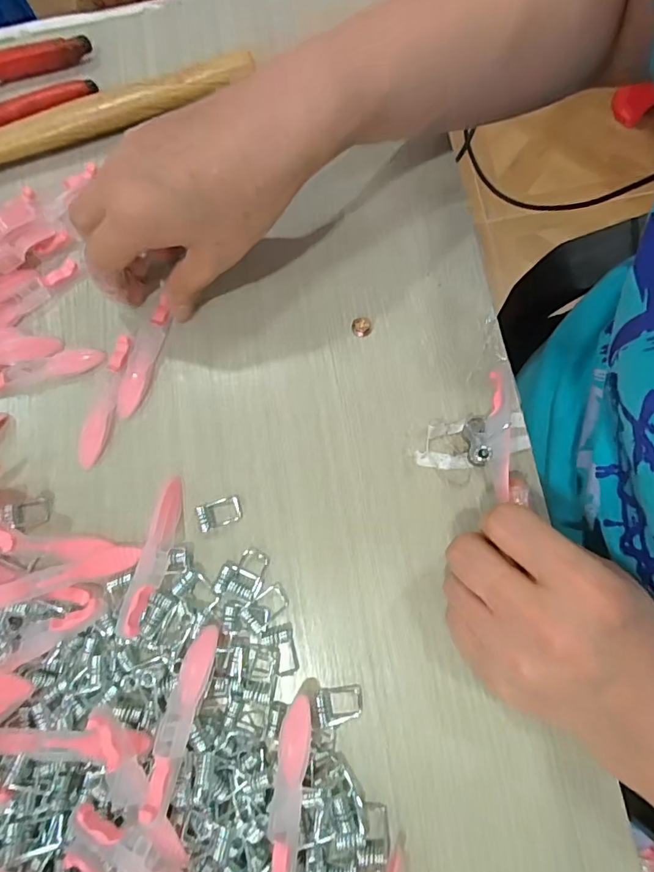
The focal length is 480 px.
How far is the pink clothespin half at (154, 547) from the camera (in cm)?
24.6
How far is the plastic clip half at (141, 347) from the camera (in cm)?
27.4
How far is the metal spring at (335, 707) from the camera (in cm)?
23.0
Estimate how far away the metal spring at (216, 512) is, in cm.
25.5
